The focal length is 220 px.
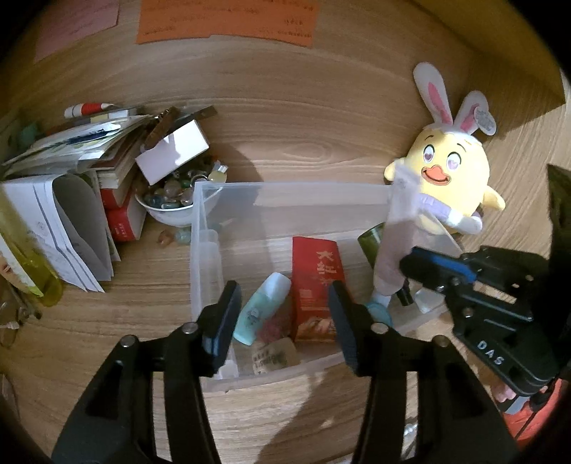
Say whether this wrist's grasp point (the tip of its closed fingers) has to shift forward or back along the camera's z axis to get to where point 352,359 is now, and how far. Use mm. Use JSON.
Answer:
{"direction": "back", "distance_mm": 61}

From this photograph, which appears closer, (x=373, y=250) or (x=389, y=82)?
(x=373, y=250)

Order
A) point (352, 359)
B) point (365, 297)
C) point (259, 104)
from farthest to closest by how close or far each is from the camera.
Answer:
point (259, 104), point (365, 297), point (352, 359)

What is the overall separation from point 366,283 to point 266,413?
170 mm

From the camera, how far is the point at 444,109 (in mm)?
241

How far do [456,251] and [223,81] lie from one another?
0.329 metres

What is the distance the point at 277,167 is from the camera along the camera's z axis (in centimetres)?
31.3

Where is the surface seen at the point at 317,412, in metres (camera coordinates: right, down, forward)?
(0.026, 0.145, 0.129)

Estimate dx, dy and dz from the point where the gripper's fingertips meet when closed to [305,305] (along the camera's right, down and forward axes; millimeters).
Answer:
(17, 26, 40)

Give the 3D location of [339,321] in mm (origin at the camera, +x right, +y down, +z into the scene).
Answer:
(25, 42, 92)

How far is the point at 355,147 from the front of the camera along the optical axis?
12.61 inches

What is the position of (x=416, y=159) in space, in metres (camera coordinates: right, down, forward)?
(0.208, -0.113, 0.289)

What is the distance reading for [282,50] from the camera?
0.638 ft

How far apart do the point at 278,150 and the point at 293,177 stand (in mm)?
53

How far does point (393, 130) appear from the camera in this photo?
1.012 feet

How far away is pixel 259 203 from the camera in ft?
0.695

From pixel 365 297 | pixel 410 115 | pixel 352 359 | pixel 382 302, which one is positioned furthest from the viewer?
pixel 410 115

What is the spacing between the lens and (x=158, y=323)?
0.160 metres

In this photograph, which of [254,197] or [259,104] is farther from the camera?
[259,104]

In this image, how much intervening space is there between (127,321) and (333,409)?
0.196 metres

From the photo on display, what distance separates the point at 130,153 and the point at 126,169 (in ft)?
0.058

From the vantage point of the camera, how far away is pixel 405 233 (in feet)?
0.475

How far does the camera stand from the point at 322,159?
1.060 ft

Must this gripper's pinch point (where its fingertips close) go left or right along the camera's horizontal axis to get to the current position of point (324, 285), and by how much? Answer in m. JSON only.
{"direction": "right", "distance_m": 0.038}

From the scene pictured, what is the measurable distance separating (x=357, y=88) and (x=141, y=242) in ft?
1.127

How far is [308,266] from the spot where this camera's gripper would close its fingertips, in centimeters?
9.4

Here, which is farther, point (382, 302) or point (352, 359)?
point (382, 302)
